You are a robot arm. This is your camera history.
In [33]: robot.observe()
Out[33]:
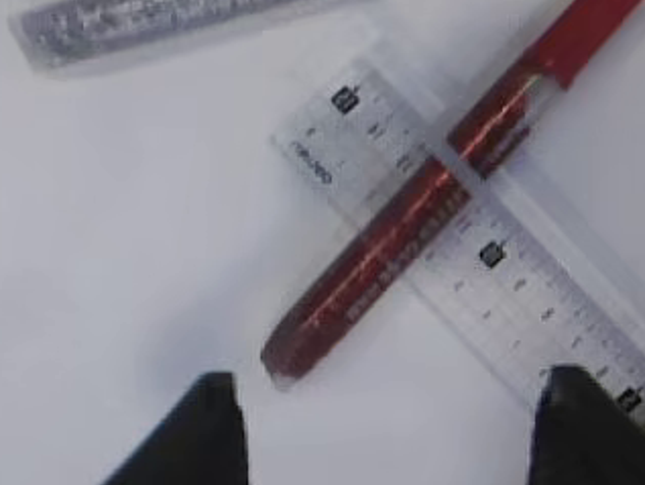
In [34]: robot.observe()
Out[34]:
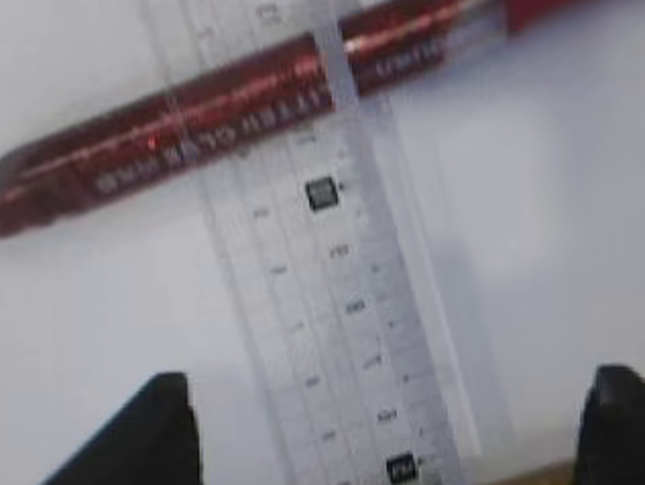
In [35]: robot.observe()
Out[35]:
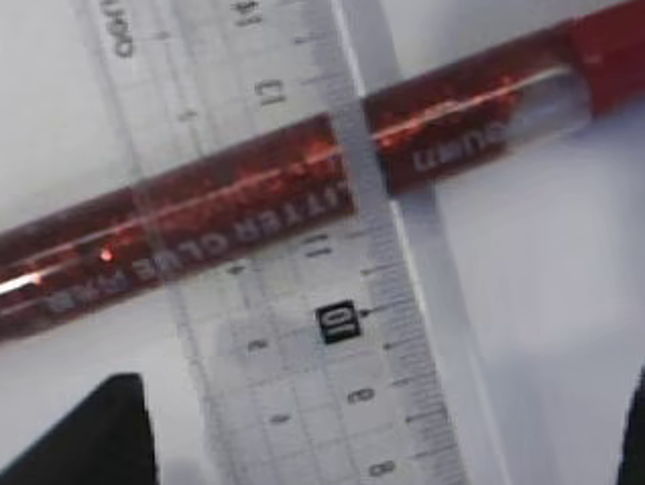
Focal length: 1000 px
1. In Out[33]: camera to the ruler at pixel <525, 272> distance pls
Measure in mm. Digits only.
246
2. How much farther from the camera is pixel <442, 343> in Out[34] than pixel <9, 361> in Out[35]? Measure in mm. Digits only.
46
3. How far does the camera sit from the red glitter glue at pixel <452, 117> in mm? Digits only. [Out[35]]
126
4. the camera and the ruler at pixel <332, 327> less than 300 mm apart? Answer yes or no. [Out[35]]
yes
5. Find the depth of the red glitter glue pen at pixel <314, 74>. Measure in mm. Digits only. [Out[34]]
166
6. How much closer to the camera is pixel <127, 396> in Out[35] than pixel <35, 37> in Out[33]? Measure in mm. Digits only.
115
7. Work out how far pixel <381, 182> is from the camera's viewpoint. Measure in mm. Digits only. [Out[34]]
183
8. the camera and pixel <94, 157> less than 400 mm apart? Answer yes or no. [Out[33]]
yes
